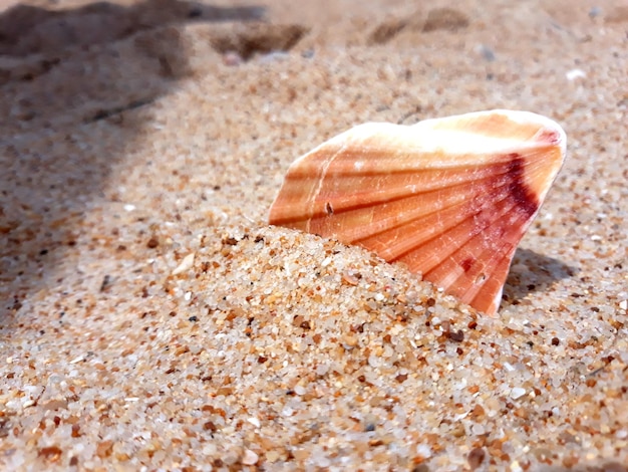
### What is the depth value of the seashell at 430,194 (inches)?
4.2 inches

